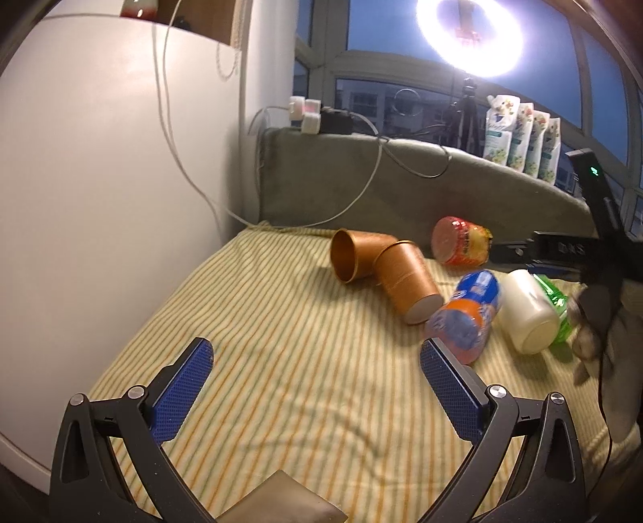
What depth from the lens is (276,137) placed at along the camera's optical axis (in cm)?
43.1

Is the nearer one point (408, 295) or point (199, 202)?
point (408, 295)

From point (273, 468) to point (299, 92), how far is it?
1.188 m

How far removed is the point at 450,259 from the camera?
36.3 centimetres

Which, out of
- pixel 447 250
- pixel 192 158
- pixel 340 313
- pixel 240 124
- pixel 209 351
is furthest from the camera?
pixel 240 124

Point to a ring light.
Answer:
[470,31]

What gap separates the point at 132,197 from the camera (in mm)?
240

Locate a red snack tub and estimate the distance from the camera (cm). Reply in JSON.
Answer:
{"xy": [461, 241], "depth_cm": 34.4}

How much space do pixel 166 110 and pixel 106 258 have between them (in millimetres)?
213

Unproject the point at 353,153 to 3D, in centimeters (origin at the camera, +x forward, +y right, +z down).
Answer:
(40.8, 6.5, -20.6)

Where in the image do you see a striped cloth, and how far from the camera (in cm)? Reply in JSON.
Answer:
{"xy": [281, 362], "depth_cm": 21.3}

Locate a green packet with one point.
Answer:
(556, 300)

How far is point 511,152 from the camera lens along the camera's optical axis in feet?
1.510

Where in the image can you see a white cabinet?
(100,200)

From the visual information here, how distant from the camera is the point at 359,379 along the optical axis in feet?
0.658

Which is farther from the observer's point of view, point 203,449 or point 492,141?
point 492,141

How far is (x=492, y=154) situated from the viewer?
1.584 feet

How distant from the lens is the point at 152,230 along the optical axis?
28.8 centimetres

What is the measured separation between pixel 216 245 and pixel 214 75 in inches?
12.95

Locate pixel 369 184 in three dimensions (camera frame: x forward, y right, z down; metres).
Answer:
(0.424, 0.095, -0.150)

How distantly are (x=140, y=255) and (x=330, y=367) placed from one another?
28.0 cm

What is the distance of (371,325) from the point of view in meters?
0.265

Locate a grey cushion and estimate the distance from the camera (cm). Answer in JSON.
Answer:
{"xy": [402, 188], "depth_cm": 41.3}
